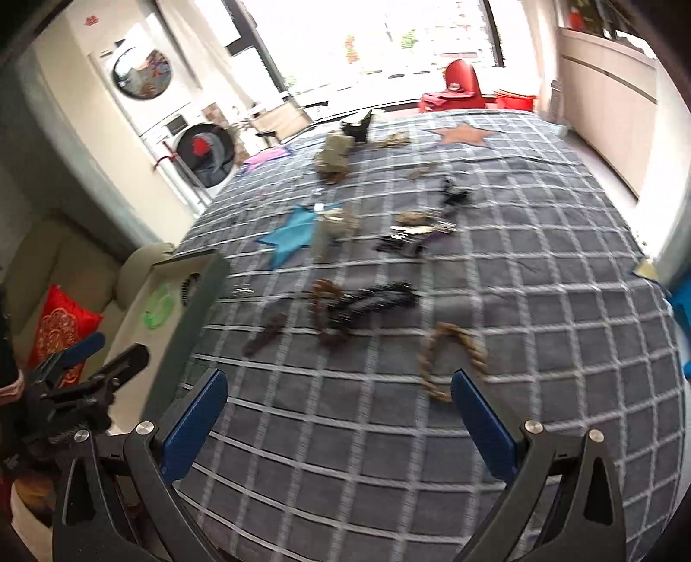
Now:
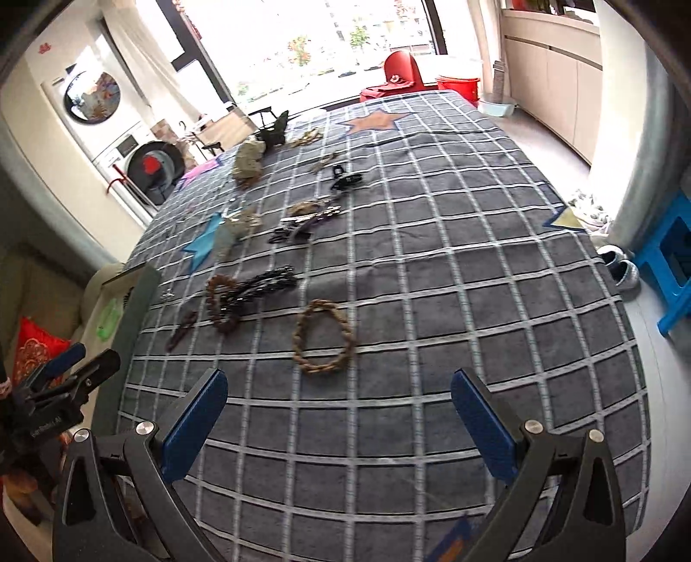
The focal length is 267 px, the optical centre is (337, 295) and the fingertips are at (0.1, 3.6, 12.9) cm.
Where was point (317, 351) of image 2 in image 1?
[445, 378]
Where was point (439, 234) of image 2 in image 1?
[548, 270]
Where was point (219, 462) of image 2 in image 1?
[320, 490]
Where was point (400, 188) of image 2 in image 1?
[508, 215]
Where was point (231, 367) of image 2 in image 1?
[339, 386]
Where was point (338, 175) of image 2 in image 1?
[449, 189]
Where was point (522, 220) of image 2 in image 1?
[613, 266]
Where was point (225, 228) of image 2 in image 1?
[321, 225]
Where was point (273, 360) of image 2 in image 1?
[395, 383]
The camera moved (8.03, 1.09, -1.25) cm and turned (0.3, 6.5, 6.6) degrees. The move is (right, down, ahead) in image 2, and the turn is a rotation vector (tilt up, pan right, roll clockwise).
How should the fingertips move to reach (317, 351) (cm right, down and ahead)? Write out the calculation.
Match in image 1: (445, 378)
Lens distortion: too large to triangulate
Depth ~ 19.7 cm
Right of the camera = (x - centre x) * depth / focal length = (317 - 337) * 19.7 / 267 = -1.5 cm
Down from the camera = (y - centre y) * depth / focal length = (351 - 295) * 19.7 / 267 = 4.1 cm
Offset = (right, down, depth) - fingertips = (-1.5, 4.1, 19.7) - (0.1, 3.6, 12.9) = (-1.6, 0.5, 6.8) cm
Between the fingers? no
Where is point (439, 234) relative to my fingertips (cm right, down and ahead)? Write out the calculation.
Match in image 1: (548, 270)
Lens distortion: too large to triangulate
Depth ~ 22.0 cm
Right of the camera ~ 9.0 cm
Down from the camera ~ -5.4 cm
Offset = (right, down, depth) - fingertips = (9.0, -5.4, 22.0) - (0.1, 3.6, 12.9) = (8.9, -9.0, 9.1) cm
Between the fingers? no
